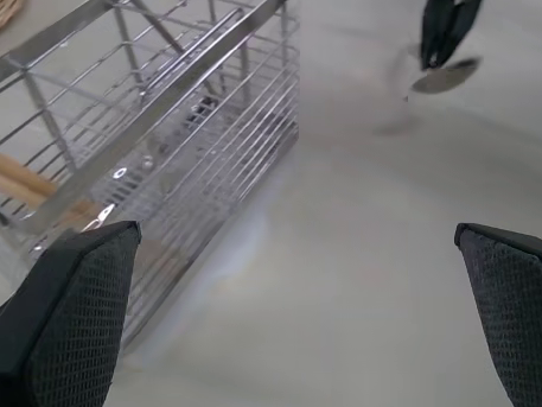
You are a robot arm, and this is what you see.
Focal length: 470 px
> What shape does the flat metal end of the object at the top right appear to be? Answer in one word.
Oval
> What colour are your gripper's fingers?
Your gripper's fingers are black.
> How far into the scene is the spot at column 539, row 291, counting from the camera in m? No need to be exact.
0.08 meters
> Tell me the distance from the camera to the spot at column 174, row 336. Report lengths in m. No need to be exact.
0.27 meters
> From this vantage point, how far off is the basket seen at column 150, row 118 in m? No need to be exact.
0.20 meters
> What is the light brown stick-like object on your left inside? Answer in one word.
Basket
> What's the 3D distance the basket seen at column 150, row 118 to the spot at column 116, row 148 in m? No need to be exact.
0.02 meters
